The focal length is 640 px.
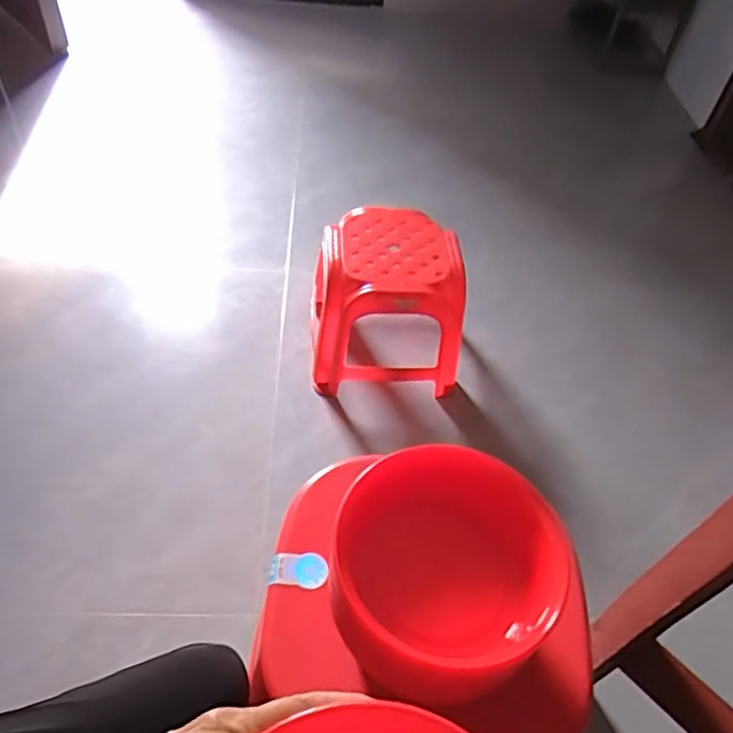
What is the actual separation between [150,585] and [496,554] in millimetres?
699

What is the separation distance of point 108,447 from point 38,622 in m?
0.32

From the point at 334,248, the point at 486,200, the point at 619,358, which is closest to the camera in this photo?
the point at 334,248

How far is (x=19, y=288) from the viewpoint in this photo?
1.42 meters

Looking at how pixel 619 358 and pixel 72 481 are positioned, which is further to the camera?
pixel 619 358

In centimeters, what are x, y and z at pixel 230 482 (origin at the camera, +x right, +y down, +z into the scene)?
(-23.9, 20.5, 113.5)

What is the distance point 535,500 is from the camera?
19.96 inches

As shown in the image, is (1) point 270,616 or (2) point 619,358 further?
(2) point 619,358

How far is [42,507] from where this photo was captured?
1.07m

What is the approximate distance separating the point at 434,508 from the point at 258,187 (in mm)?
1386

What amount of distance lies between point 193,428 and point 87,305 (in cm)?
42.1

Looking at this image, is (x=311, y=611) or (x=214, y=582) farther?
(x=214, y=582)

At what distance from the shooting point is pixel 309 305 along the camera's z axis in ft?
4.87

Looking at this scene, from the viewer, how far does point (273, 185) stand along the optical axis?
67.63 inches

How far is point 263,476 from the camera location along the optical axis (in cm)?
114.7

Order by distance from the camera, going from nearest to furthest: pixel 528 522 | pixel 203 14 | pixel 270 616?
1. pixel 528 522
2. pixel 270 616
3. pixel 203 14

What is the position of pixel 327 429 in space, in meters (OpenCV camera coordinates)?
(-0.077, 0.125, 1.265)

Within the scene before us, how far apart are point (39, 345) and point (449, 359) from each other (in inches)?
32.58

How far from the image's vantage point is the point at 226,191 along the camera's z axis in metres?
1.76

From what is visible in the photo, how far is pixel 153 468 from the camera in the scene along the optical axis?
114.1cm

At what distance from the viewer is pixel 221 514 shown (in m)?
1.09

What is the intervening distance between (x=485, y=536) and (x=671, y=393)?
3.299ft

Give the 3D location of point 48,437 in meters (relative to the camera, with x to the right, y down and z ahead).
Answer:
(-0.573, 0.127, 1.159)
